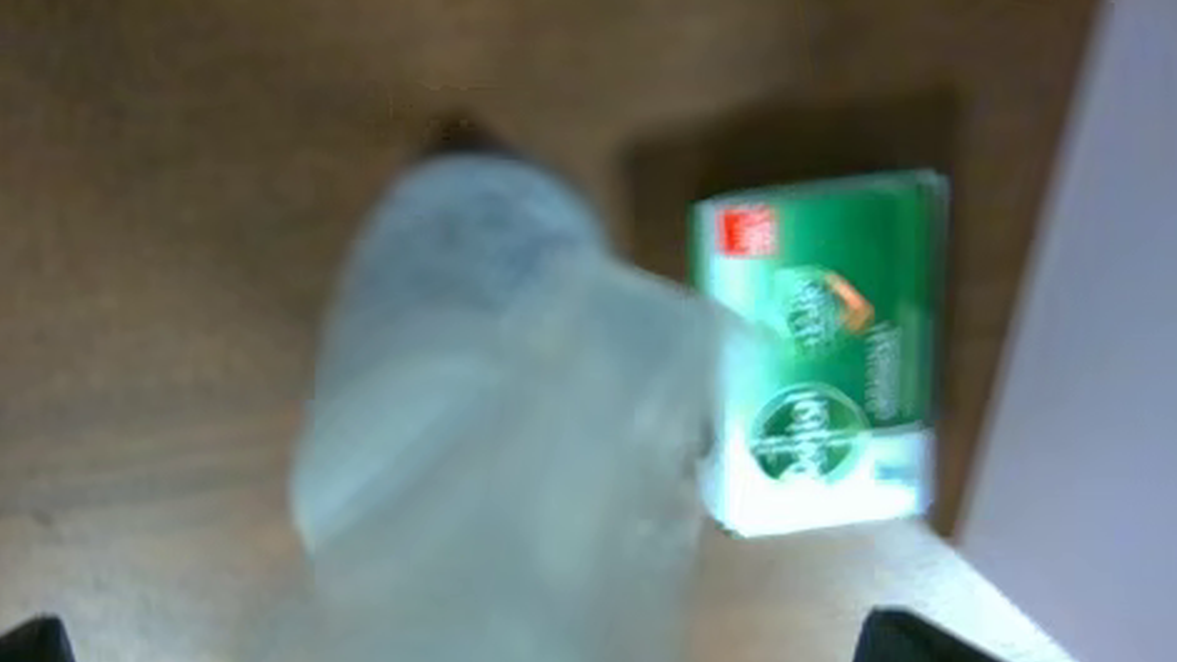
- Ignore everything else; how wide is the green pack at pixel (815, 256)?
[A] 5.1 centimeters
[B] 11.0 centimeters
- A
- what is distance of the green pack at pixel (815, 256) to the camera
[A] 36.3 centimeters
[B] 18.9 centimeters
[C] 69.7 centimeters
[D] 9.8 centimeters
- B
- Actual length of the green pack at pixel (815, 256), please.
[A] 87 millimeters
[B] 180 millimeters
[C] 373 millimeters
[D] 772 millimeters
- A
